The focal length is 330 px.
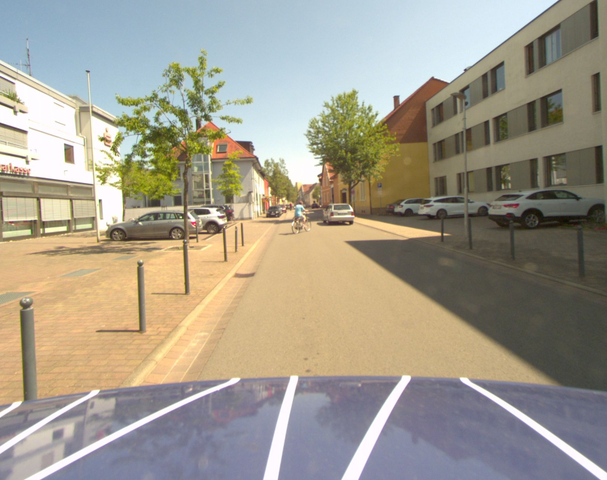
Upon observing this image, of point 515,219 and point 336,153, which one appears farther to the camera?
point 336,153

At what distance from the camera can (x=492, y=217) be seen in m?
14.3

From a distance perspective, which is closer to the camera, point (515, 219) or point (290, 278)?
point (290, 278)

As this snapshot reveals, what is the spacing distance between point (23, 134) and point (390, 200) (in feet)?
94.6

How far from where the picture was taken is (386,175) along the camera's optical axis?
107 feet

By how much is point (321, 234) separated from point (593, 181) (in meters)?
12.8

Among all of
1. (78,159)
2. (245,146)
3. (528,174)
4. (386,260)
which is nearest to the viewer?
(386,260)

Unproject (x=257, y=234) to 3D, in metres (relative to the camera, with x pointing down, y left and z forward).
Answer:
(-0.33, 2.64, 18.69)

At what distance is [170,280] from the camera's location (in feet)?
25.7

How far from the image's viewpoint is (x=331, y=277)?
7615 mm

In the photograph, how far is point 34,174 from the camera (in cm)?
1820

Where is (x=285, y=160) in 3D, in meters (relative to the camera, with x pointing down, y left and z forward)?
(-10.80, 2.51, 44.00)

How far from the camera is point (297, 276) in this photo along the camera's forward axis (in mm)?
7986

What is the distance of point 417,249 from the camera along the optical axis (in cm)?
1126

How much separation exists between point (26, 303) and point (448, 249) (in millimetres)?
10604

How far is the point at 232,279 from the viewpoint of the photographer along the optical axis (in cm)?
804

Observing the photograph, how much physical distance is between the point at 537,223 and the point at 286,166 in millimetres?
34483

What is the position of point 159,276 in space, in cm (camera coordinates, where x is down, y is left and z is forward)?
(90, 359, 829)

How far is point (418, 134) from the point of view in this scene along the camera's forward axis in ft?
106

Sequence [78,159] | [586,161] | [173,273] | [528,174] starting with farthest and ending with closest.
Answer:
[78,159], [528,174], [586,161], [173,273]

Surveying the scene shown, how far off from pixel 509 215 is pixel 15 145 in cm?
2416

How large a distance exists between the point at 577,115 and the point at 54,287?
21864mm

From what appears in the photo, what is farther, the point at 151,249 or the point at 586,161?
the point at 586,161
